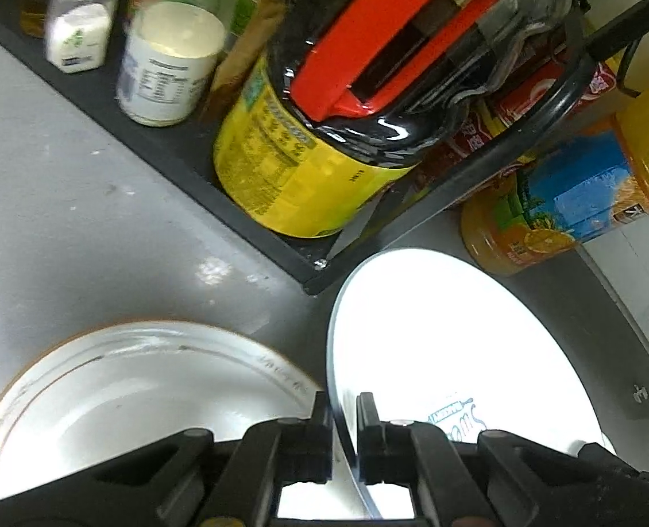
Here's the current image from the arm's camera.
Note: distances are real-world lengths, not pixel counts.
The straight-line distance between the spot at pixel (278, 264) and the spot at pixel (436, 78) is 13.9 cm.
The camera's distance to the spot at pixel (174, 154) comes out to 21.8 cm.
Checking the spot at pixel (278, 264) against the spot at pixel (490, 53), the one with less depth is the spot at pixel (490, 53).
